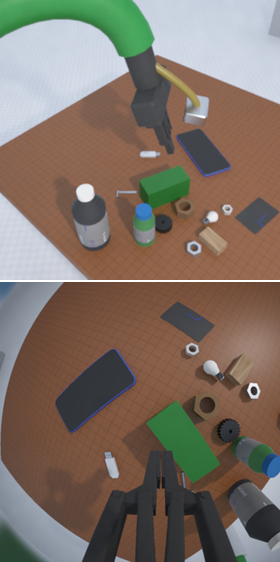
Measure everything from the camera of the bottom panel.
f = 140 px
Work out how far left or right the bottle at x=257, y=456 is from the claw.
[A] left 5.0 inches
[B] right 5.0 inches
B
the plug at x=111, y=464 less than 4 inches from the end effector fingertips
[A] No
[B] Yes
A
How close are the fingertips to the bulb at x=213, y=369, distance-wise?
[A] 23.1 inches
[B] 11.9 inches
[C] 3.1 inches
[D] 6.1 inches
D
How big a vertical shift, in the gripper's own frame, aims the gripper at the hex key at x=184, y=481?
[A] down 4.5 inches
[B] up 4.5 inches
A
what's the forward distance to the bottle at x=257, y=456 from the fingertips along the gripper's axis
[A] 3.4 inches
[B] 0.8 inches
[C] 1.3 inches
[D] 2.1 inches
C
